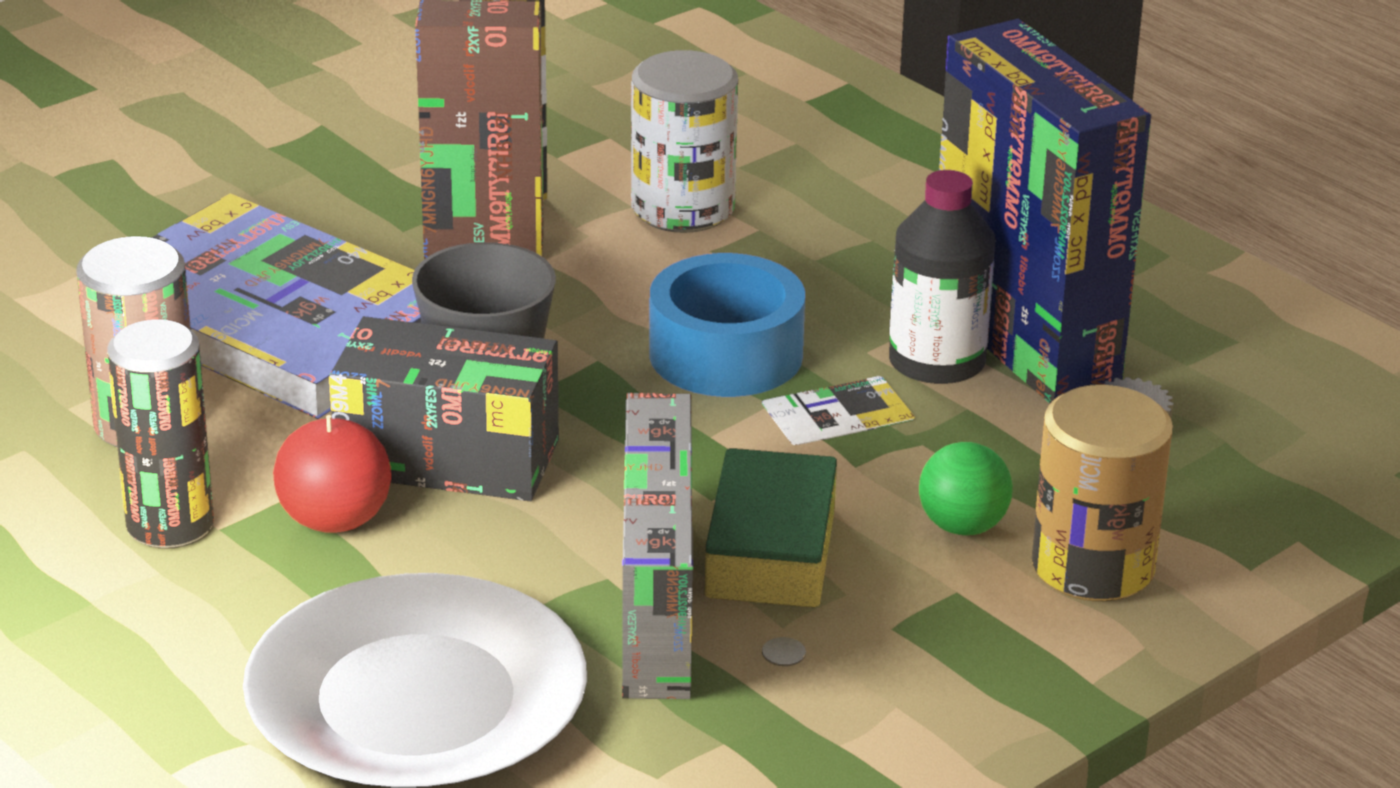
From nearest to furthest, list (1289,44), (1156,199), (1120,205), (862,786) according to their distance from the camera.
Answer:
(862,786) → (1120,205) → (1156,199) → (1289,44)

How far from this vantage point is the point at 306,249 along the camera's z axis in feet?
6.921

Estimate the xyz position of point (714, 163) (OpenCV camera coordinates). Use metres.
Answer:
(0.010, -0.160, 2.163)

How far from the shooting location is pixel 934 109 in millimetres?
2351

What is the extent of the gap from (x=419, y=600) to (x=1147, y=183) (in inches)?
88.02

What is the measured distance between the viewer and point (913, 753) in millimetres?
1719

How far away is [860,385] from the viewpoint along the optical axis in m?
2.028

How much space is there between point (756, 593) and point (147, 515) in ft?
1.200

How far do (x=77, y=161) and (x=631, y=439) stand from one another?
647mm

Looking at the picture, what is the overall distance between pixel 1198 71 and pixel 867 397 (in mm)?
2243

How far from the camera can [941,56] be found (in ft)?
11.283

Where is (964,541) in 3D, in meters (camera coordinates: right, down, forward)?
(0.161, 0.090, 1.886)

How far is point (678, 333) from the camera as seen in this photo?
6.569 feet

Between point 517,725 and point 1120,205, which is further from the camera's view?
point 1120,205

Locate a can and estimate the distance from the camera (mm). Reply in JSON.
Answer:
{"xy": [161, 433], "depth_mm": 1817}

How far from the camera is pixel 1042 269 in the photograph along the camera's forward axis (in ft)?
6.493

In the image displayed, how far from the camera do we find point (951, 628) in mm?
1814

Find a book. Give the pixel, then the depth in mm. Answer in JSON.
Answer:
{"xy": [280, 298], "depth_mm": 2056}

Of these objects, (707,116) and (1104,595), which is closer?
(1104,595)
